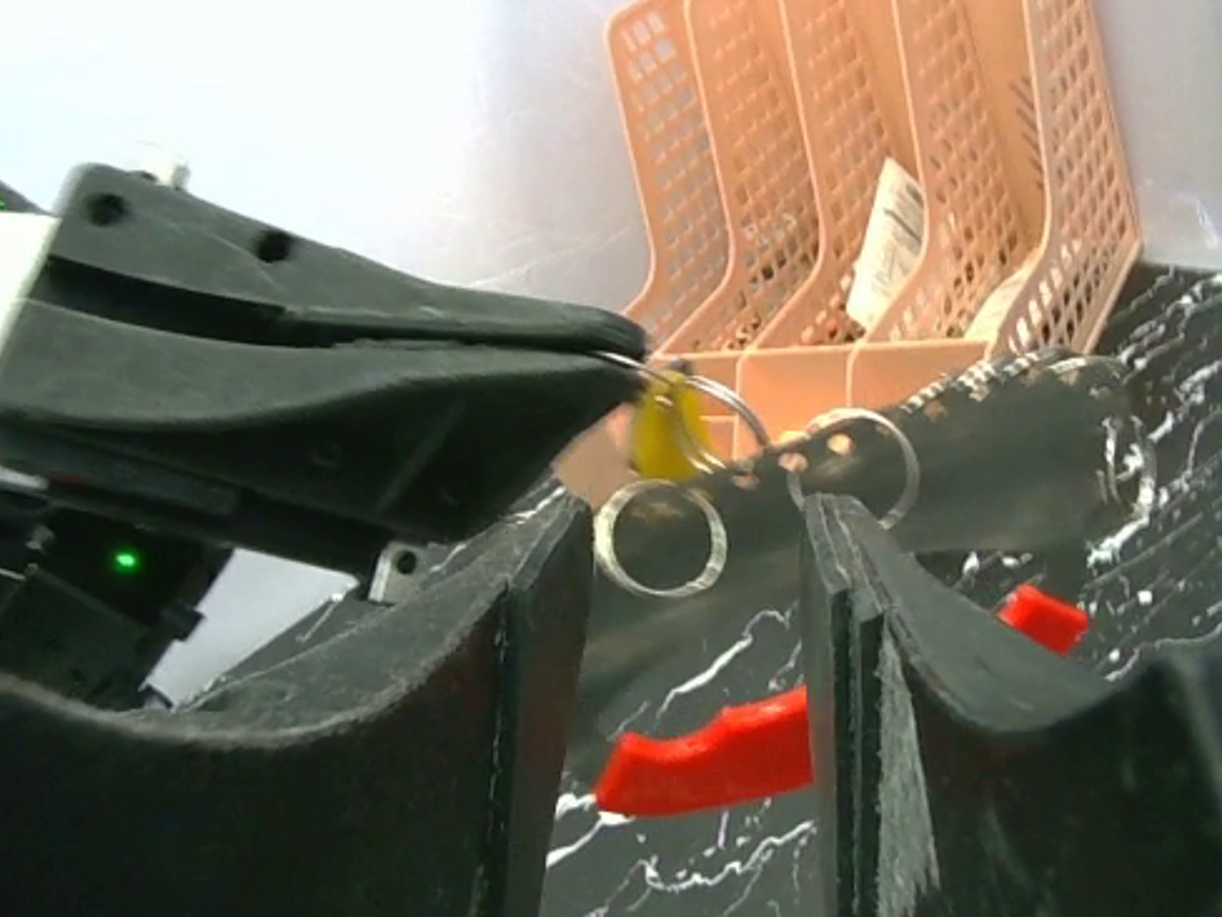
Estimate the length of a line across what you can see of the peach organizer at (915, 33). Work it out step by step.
Real size: about 34.2 cm
Edge pixels: (645, 216), (1108, 86)
Size in pixels = sqrt((1108 - 645)^2 + (216 - 86)^2) = 481 px
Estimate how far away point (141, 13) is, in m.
0.637
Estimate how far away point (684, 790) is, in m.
0.207
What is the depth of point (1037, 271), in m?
0.562
